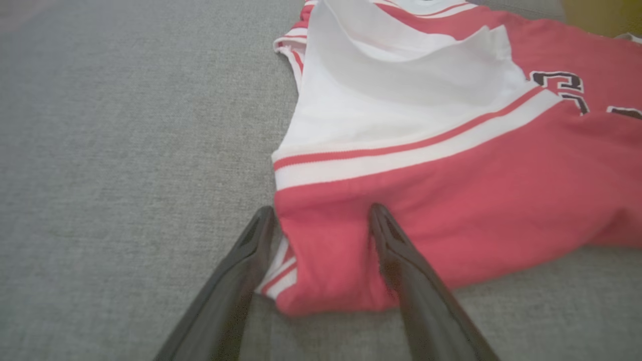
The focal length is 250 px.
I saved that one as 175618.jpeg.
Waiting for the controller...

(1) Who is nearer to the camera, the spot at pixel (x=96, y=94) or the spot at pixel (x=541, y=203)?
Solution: spot at pixel (x=541, y=203)
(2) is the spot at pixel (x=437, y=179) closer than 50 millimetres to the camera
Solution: no
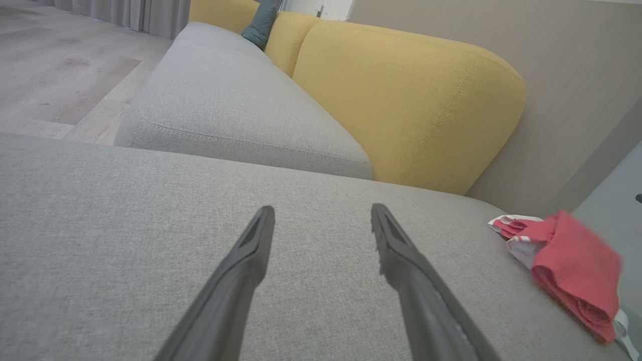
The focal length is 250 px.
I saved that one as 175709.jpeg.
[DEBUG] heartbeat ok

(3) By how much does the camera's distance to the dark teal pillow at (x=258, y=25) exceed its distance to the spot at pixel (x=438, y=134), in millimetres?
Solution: 1386
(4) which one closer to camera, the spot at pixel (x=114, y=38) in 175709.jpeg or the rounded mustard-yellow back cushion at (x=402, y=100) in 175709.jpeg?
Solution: rounded mustard-yellow back cushion at (x=402, y=100) in 175709.jpeg
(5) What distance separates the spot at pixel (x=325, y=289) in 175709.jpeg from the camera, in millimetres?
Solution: 187
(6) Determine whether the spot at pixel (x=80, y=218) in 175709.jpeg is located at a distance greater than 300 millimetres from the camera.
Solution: no
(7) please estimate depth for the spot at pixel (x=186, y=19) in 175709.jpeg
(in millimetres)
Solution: 2711
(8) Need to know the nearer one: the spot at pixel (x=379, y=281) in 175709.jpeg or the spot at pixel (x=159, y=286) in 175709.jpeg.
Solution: spot at pixel (x=159, y=286) in 175709.jpeg
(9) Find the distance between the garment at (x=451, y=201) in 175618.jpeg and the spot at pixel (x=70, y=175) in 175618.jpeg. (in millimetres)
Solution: 164
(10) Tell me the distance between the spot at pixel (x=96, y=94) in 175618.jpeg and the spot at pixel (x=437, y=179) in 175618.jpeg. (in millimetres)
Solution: 182
